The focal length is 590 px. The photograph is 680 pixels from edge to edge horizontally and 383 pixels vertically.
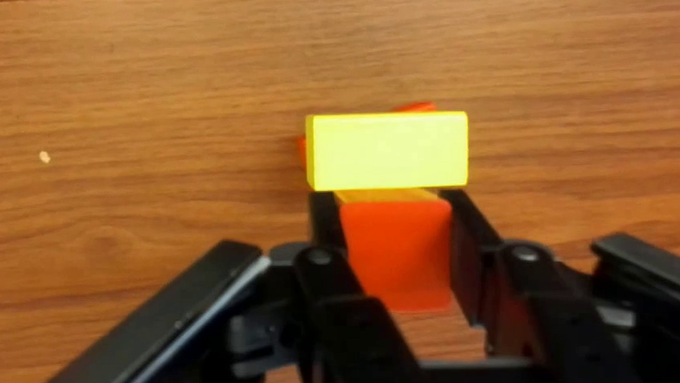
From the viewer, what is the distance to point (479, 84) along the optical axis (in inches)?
11.60

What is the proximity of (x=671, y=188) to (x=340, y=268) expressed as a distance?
25.8 cm

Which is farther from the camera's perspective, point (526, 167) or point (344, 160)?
point (526, 167)

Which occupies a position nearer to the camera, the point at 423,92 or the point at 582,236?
the point at 423,92

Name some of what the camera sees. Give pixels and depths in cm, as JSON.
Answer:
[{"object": "yellow block", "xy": [389, 151], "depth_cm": 18.7}]

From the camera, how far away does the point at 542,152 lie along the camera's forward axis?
30.4 cm

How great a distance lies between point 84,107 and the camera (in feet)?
0.88

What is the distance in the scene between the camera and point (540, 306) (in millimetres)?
106

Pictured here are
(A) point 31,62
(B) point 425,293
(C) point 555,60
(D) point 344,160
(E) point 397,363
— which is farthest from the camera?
(C) point 555,60

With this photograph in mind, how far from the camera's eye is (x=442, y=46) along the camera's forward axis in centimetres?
28.9

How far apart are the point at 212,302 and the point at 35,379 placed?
22.2 centimetres

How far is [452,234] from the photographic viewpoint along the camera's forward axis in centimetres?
15.9

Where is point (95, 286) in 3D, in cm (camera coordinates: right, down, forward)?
(-11.7, 4.6, 27.7)

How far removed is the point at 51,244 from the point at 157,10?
0.397 feet

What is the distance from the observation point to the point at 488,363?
101 mm

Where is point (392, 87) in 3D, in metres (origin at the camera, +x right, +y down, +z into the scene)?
(0.025, -0.051, 0.289)

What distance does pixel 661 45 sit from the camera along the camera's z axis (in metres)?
0.31

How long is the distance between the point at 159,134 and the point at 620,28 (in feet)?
0.76
